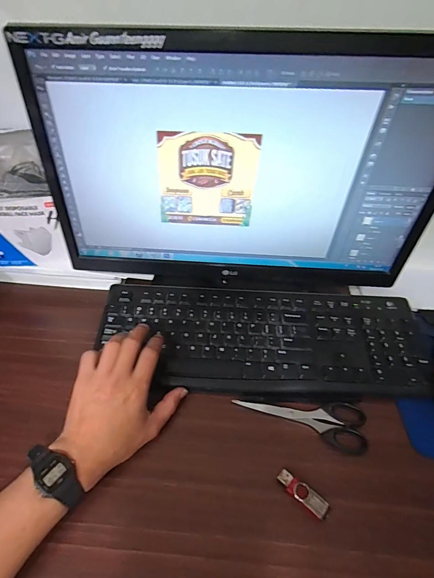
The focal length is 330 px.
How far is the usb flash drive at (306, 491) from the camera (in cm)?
34.0
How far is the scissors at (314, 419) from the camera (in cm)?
40.0
